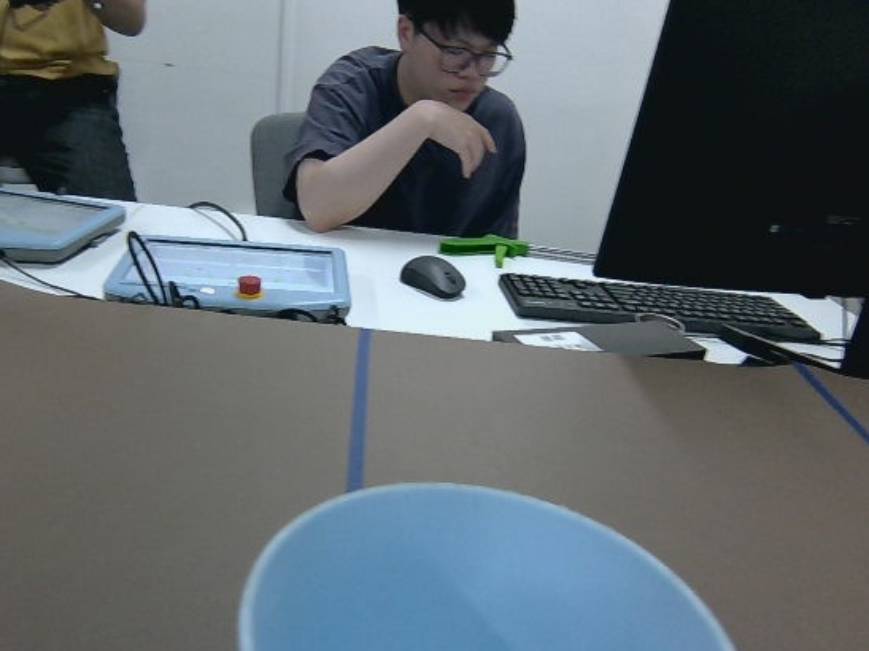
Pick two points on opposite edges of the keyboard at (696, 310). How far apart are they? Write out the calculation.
Physical size ≈ 43.4 cm
Edge pixels: (504, 292), (805, 321)
Size in pixels = √((805 - 504)² + (321 - 292)²) = 302 px
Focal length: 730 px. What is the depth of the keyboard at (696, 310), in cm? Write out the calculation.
Distance from the camera = focal length · physical size / size in pixels = 730 · 43.4 / 302 = 104.9 cm
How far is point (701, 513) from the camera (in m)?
0.453
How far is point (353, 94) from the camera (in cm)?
124.1
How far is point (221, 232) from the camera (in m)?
1.156
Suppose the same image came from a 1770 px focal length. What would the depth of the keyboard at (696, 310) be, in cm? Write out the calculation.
Distance from the camera = focal length · physical size / size in pixels = 1770 · 43.4 / 302 = 254.4 cm
